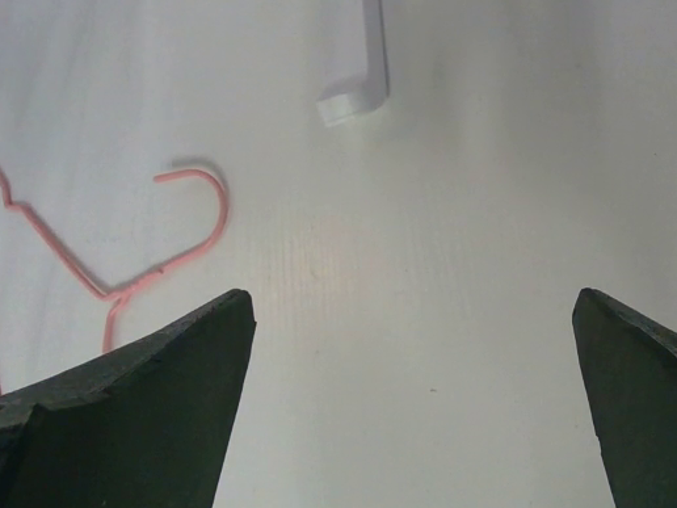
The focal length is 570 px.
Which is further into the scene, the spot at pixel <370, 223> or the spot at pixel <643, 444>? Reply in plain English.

The spot at pixel <370, 223> is deeper.

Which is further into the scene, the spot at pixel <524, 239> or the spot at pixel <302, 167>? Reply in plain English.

The spot at pixel <302, 167> is deeper.

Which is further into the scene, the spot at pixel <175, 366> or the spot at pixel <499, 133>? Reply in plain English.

The spot at pixel <499, 133> is deeper.

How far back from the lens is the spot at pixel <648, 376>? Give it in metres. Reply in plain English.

Around 0.096 m.

